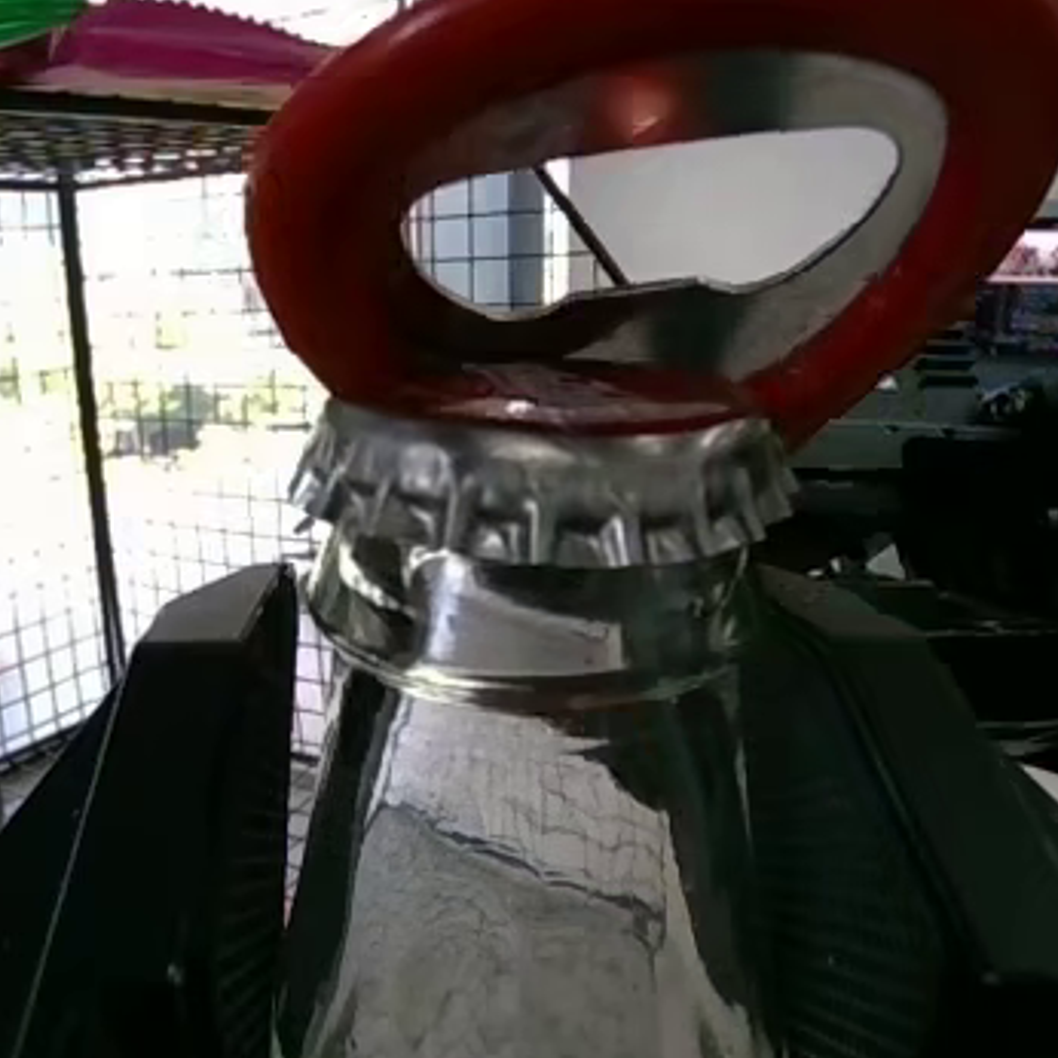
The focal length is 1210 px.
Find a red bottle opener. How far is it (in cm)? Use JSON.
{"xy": [710, 25], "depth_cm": 5.3}
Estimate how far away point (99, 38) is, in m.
0.180
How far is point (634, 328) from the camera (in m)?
0.080
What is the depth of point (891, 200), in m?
0.066
